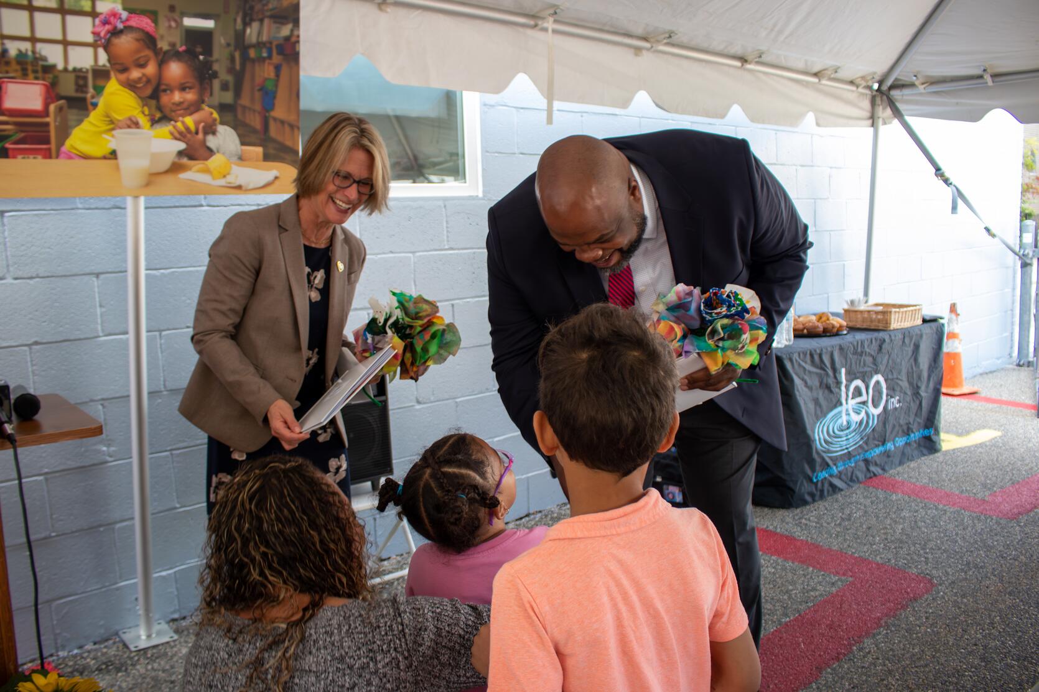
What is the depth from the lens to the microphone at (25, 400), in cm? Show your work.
Edges: (22, 384), (22, 421)
True span parallel to the image plane: about 8.2 cm
Span in pixels = 421 - 384 = 37 px
Focal length: about 810 px
Depth = focal length * true span / span in pixels = 810 * 8.2 / 37 = 179.5 cm
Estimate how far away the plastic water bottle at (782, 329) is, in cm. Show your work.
Edges: (793, 306), (783, 347)
True span parallel to the image plane: about 19.8 cm
Span in pixels = sqrt((793 - 783)^2 + (347 - 306)^2) = 42 px
Depth = focal length * true span / span in pixels = 810 * 19.8 / 42 = 381.9 cm
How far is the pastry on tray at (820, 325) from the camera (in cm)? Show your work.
Edges: (792, 326), (846, 322)
True span parallel to the image plane: about 27.5 cm
Span in pixels = sqrt((846 - 792)^2 + (326 - 322)^2) = 54 px
Depth = focal length * true span / span in pixels = 810 * 27.5 / 54 = 412.5 cm
